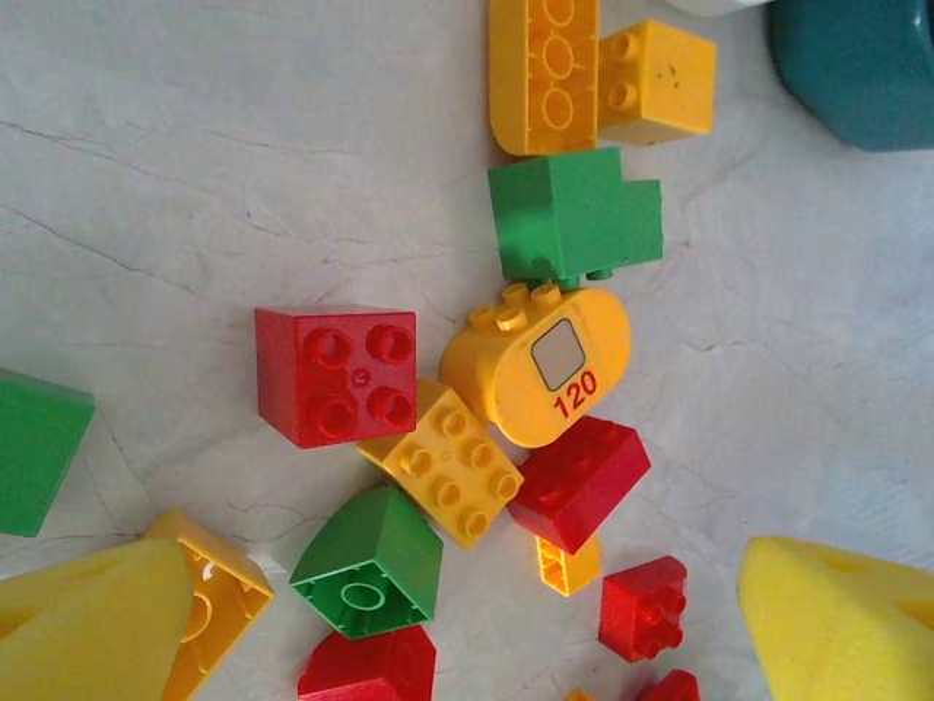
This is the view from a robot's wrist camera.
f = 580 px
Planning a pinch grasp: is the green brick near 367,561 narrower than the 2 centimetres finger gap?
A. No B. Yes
A
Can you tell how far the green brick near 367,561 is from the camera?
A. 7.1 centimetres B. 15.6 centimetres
B
